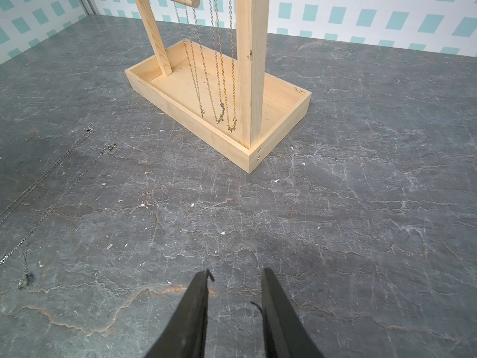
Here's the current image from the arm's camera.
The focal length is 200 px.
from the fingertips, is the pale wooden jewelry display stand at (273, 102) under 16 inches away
Yes

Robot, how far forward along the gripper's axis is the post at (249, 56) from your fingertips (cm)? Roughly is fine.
14

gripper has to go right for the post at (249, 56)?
Yes

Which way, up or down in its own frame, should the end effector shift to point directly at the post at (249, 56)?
up

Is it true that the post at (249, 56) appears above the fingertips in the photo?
Yes

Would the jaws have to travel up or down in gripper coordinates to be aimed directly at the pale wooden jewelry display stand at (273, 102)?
up

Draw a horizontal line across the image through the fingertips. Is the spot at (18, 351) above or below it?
Below

